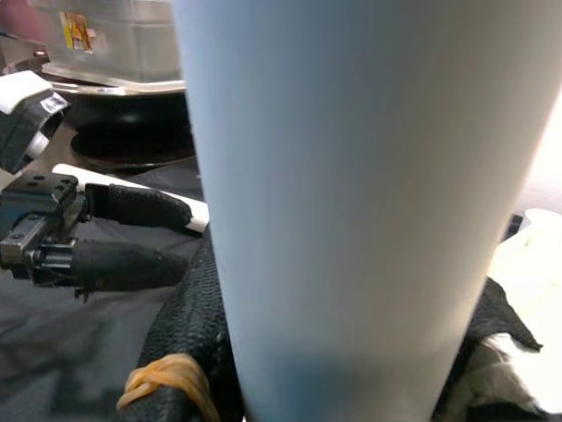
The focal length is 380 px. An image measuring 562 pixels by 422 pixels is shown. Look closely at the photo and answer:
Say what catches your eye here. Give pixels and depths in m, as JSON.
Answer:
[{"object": "leg", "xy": [360, 196], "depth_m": 0.044}]

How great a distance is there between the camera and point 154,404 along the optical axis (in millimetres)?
60

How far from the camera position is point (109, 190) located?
0.251 m

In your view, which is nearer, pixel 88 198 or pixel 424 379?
pixel 424 379

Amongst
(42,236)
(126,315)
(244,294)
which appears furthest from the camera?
(126,315)

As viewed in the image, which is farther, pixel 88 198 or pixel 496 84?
pixel 88 198

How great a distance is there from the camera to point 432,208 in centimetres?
4.5

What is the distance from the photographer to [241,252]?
0.183ft

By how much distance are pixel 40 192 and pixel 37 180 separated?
15mm

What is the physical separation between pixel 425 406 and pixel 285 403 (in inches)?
0.99

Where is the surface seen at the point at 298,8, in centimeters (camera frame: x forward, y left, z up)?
(3.6, -0.2, 2.0)

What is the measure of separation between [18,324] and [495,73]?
1.100ft

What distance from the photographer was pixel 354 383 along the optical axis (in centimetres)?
6.2

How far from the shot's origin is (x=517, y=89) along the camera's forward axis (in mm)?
39

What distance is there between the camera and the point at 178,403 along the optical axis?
6.1cm

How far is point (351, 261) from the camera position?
49 millimetres

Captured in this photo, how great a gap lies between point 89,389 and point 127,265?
0.374 ft

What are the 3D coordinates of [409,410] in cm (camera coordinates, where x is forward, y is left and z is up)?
(6.4, -2.2, -3.4)
